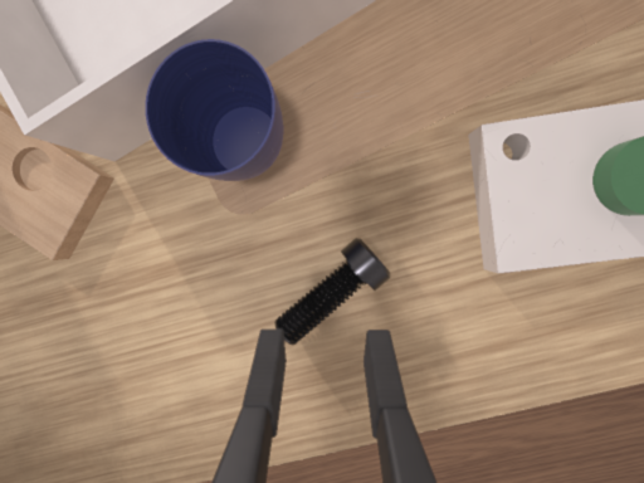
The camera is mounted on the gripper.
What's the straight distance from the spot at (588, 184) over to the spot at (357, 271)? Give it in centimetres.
13.5 cm

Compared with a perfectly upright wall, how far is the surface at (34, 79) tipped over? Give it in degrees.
0°

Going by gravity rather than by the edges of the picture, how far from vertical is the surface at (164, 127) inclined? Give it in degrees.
2°

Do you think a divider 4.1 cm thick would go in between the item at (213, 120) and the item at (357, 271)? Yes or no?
yes

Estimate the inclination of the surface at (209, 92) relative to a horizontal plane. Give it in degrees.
78°

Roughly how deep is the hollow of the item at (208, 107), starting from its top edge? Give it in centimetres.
5.1 cm

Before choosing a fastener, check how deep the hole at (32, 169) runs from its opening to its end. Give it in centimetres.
0.5 cm

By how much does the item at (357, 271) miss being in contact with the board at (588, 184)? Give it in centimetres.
6.0 cm

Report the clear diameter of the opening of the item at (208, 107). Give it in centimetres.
5.9 cm

